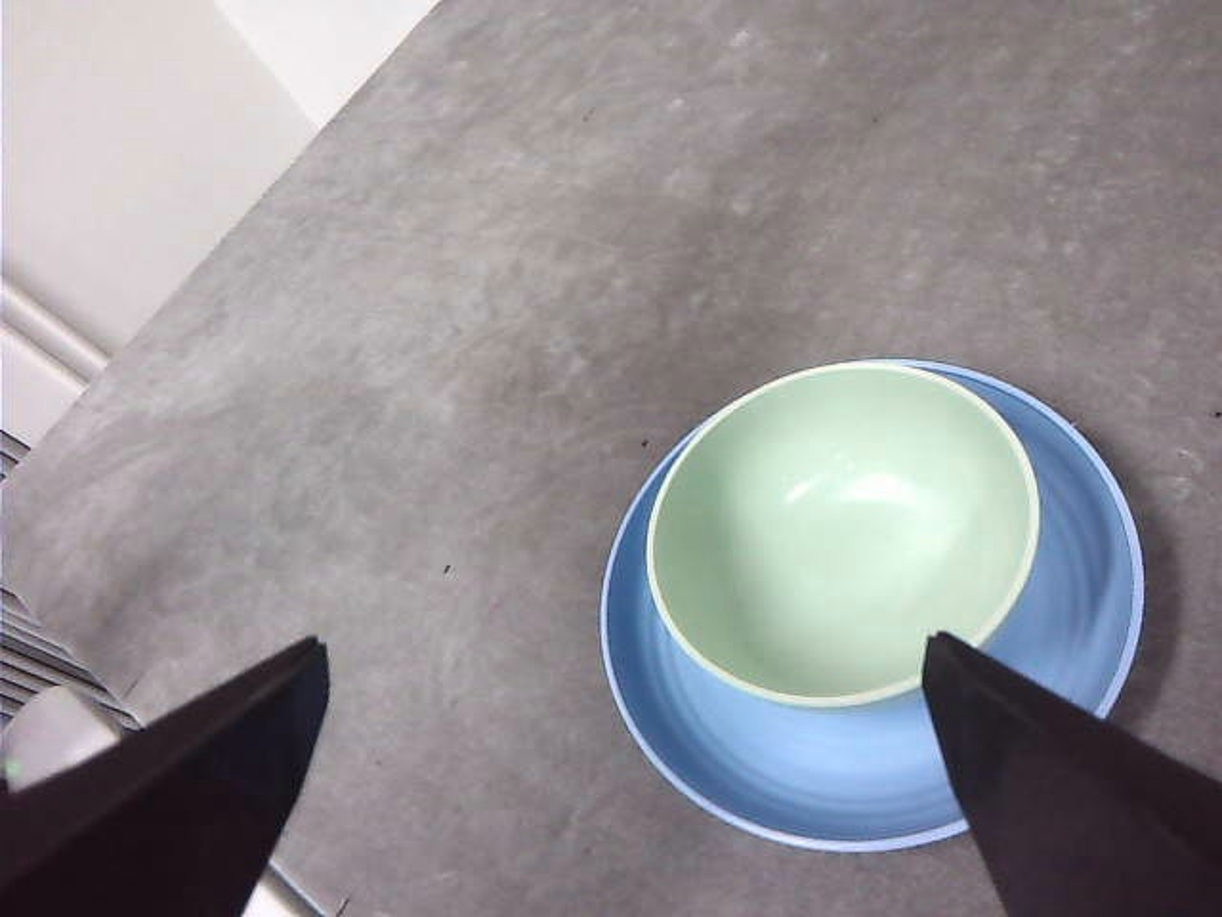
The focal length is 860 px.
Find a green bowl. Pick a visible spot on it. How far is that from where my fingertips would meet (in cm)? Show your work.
Where the fingertips would meet: at (633, 662), depth ≈ 12.3 cm
Green bowl: at (846, 516), depth ≈ 36.7 cm
Ahead = object depth - fingertip depth = 36.7 - 12.3 = 24.4 cm
Right of the fingertips ≈ 9.3 cm
Down from the fingertips ≈ -0.4 cm
Distance = √(ahead² + right² + down²) = √(24.4² + 9.3² + (-0.4)²) = 26.1 cm
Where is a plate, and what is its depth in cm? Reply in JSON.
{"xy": [850, 778], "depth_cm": 30.7}
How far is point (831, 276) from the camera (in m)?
0.451
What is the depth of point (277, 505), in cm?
53.8
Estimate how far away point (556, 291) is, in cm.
54.3
